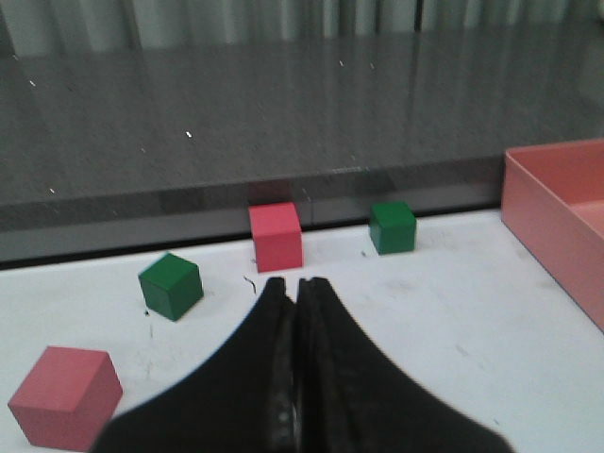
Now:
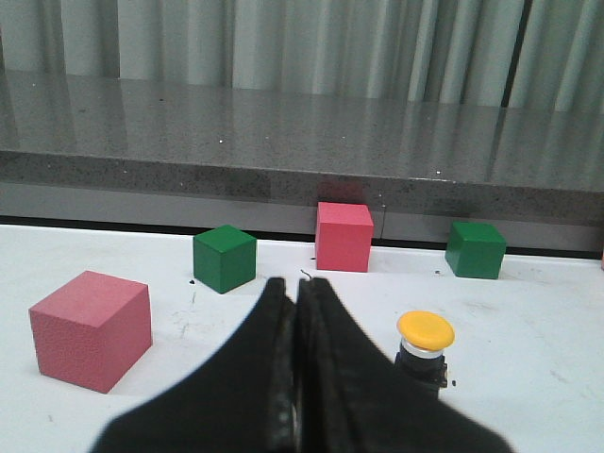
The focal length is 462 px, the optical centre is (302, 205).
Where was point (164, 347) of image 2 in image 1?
[134, 393]
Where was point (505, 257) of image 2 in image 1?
[420, 221]
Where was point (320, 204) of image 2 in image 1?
[251, 210]
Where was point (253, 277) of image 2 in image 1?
[201, 296]
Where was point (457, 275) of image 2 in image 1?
[379, 253]
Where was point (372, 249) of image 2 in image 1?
[305, 240]
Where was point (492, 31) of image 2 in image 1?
out of view
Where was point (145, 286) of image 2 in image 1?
[105, 353]
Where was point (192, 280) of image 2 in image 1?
[146, 311]
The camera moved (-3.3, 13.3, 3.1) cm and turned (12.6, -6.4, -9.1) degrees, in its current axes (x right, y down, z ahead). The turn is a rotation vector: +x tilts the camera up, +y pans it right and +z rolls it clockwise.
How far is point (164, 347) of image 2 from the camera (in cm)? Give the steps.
Same point in image 1: (134, 393)
Lens distortion: small
Corrected for the turn = (134, 393) rotated by (-12.6, 6.4, 9.1) degrees = (137, 485)
Disparity in y = 485 − 347 = 138 px
Pixels from centre = 485 − 205 = 280 px
Depth = (focal length × move down − pixels from centre × move ahead) ÷ disparity = (462 × 13.3 − 280 × 3.1) ÷ 138 = (6144.6 − 868) ÷ 138 = 5276.6 ÷ 138 = 38.2 cm
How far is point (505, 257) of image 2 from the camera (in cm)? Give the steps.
Same point in image 1: (420, 221)
Lens distortion: small
Corrected for the turn = (420, 221) rotated by (-12.6, 6.4, 9.1) degrees = (470, 352)
Disparity in y = 352 − 257 = 95 px
Pixels from centre = 352 − 205 = 147 px
Depth = (focal length × move down − pixels from centre × move ahead) ÷ disparity = (462 × 13.3 − 147 × 3.1) ÷ 95 = (6144.6 − 455.7) ÷ 95 = 5688.9 ÷ 95 = 59.9 cm
